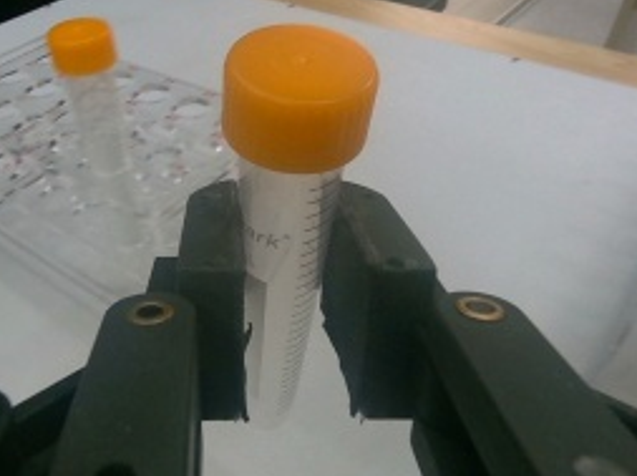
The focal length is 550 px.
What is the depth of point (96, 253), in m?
0.247
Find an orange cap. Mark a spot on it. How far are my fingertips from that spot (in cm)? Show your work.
Where the fingertips would meet: at (286, 266), depth ≈ 11.2 cm
Orange cap: at (300, 71), depth ≈ 6.6 cm
Forward = object depth − fingertip depth = 6.6 − 11.2 = -4.6 cm
Right of the fingertips ≈ -0.2 cm
Down from the fingertips ≈ -2.6 cm
Distance = √(forward² + right² + down²) = √((-4.6)² + (-0.2)² + (-2.6)²) = 5.3 cm
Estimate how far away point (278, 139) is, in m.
0.066
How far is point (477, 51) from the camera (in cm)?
40.9
